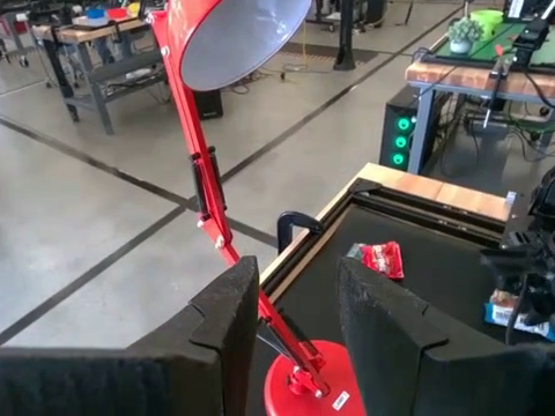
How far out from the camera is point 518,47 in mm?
1525

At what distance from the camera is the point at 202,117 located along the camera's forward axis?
3519 millimetres

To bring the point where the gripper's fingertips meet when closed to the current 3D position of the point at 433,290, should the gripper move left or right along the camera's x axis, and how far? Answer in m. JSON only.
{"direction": "right", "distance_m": 0.257}

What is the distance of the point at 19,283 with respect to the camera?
6.292 ft

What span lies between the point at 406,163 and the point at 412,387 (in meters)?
2.396

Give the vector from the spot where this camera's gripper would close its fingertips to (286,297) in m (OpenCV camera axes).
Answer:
(0.008, 0.135, 0.538)

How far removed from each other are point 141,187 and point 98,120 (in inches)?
58.02

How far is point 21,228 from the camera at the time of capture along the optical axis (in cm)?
230.5

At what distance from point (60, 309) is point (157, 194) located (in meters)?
0.990

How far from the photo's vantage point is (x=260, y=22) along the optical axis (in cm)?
29.5

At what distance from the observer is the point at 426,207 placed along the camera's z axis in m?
0.808

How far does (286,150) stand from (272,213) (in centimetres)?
79.6

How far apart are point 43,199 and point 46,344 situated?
52.23 inches

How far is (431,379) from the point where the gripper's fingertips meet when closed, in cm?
5.5

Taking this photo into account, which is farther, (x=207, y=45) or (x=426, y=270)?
(x=426, y=270)

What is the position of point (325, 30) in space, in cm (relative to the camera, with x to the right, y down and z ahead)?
(73.0, -271.4, 573.8)

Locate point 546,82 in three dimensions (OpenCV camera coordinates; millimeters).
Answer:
(1002, -468, 1413)

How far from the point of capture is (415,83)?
5.435 ft

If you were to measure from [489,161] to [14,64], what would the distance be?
241.89 inches

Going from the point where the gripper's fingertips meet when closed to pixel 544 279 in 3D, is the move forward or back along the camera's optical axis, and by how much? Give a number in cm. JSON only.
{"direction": "forward", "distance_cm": 35.3}

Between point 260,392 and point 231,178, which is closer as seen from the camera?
point 260,392

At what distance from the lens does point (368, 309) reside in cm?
8.0

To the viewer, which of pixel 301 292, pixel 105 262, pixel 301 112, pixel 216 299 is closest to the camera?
pixel 216 299

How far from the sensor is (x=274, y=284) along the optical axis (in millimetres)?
662

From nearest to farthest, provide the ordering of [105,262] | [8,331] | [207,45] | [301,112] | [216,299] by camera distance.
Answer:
1. [216,299]
2. [207,45]
3. [8,331]
4. [105,262]
5. [301,112]

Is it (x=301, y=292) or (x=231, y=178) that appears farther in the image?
(x=231, y=178)

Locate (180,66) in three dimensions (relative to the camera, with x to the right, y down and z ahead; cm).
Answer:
(-6.8, -10.0, 26.3)
